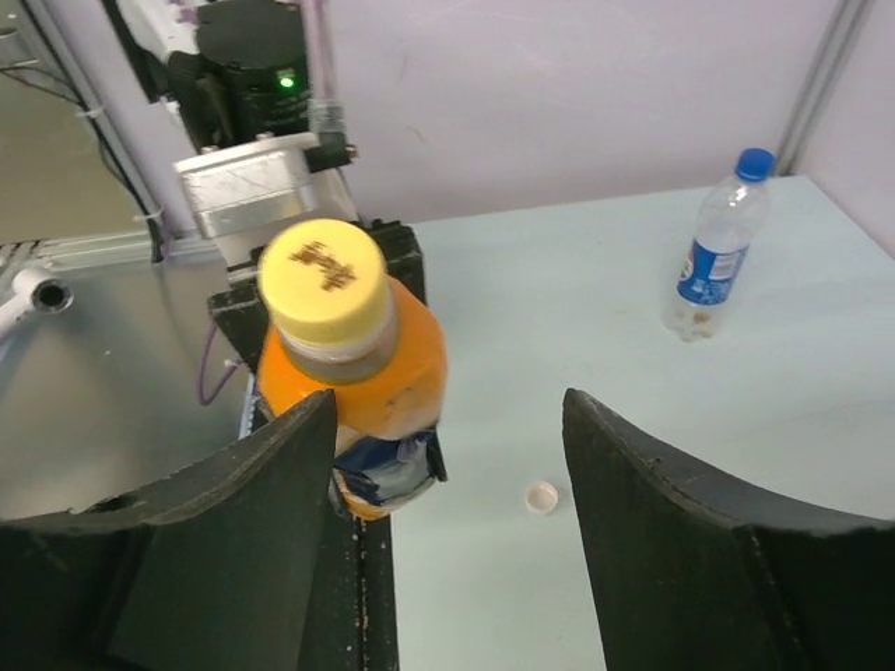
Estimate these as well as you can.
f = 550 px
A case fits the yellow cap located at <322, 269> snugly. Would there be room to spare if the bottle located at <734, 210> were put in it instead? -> no
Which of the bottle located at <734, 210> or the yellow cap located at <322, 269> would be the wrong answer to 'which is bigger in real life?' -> the yellow cap
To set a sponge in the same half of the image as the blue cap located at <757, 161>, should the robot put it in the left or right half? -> right
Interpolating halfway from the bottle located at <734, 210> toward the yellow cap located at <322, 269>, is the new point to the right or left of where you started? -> left
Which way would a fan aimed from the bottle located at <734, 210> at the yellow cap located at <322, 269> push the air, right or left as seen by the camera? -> left
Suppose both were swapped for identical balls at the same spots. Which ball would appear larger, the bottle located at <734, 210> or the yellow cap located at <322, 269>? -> the yellow cap
